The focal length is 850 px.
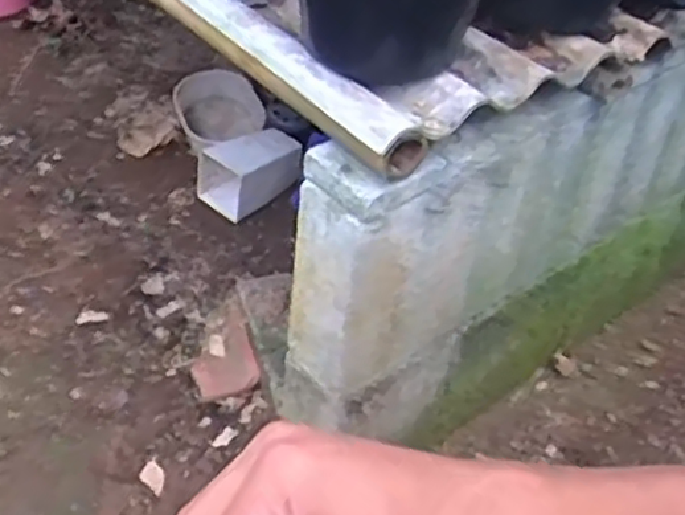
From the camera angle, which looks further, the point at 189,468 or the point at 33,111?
the point at 33,111

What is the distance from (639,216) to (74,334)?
677 mm

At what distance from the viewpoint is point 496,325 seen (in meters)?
0.897

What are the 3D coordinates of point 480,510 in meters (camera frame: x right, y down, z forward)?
(0.051, 0.094, 0.343)

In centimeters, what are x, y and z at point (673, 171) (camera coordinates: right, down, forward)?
(37.0, -10.0, 100.1)

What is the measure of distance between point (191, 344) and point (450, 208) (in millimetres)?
448

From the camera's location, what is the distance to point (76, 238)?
115.7 centimetres

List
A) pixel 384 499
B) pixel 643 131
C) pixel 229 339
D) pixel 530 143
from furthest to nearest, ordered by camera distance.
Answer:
pixel 229 339
pixel 643 131
pixel 530 143
pixel 384 499

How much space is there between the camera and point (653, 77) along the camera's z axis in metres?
0.828

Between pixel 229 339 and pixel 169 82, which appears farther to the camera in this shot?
pixel 169 82

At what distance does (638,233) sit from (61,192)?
77.9cm

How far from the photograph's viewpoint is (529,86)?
69.5 centimetres

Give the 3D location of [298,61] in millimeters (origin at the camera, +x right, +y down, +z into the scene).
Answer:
(-36, -159, 678)

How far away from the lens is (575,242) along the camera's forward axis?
3.033 feet

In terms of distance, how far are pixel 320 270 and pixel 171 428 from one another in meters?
0.349

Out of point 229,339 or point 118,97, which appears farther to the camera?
point 118,97

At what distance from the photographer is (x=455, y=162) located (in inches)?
27.15

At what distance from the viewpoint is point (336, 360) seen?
757 millimetres

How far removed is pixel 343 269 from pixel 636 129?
37.2cm

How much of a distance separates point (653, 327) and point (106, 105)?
2.871 feet

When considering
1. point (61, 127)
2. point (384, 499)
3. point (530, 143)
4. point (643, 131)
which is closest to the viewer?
point (384, 499)

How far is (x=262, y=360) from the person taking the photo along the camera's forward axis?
97.8cm

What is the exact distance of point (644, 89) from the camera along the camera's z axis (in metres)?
0.826
